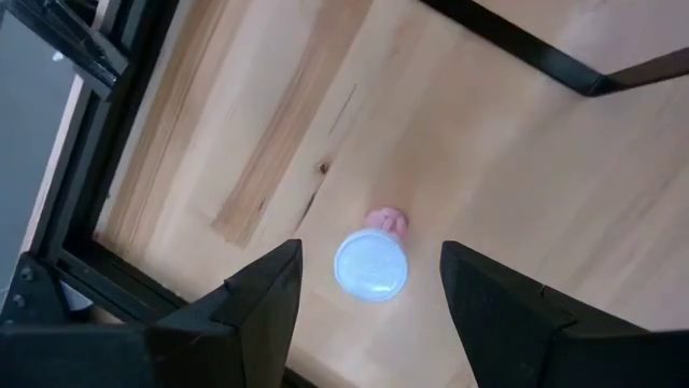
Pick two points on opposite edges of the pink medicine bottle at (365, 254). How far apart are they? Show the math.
True size ~ 2.4 cm
Edge pixels: (336, 254), (405, 254)
Size in pixels = 405 - 336 = 69 px
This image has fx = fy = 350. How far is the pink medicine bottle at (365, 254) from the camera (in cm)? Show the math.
Distance = focal length * true size / size in pixels = 350 * 2.4 / 69 = 12.2 cm
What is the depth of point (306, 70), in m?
0.176
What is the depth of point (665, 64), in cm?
14.5
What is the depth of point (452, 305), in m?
0.098
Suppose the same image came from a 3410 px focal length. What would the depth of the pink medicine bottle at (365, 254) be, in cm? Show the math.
Distance = focal length * true size / size in pixels = 3410 * 2.4 / 69 = 118.6 cm
